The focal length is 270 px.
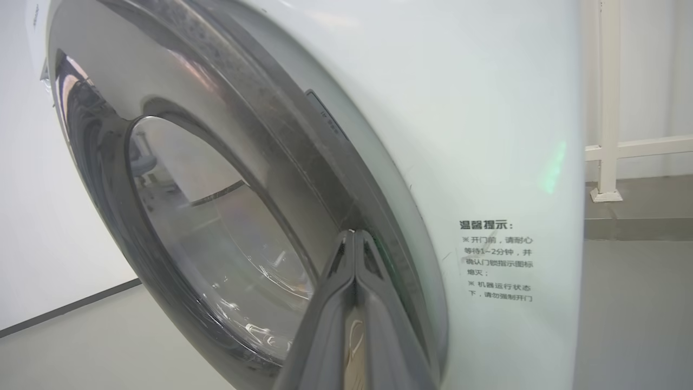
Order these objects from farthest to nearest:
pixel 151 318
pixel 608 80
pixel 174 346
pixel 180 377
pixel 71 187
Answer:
pixel 71 187, pixel 151 318, pixel 174 346, pixel 180 377, pixel 608 80

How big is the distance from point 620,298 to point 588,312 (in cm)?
7.9

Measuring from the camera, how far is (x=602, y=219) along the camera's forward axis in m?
0.647

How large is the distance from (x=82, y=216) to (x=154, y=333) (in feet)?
2.596

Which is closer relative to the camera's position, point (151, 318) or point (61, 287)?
point (151, 318)

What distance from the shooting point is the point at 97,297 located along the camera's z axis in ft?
4.372

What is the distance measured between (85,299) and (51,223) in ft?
1.398

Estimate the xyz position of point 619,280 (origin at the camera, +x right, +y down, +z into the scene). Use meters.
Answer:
(0.613, 0.196, 0.562)

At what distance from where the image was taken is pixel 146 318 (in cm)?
104.7

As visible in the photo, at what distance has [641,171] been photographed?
67.2cm

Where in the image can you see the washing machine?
(488, 135)

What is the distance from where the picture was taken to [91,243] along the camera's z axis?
1291mm

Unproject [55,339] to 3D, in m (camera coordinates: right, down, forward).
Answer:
(-1.312, 0.663, 1.106)

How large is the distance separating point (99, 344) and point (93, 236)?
57.7cm

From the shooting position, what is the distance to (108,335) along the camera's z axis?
1.021 metres

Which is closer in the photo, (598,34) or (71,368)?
(598,34)

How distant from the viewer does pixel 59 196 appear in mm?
1210

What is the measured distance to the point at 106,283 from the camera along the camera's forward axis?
4.403 ft
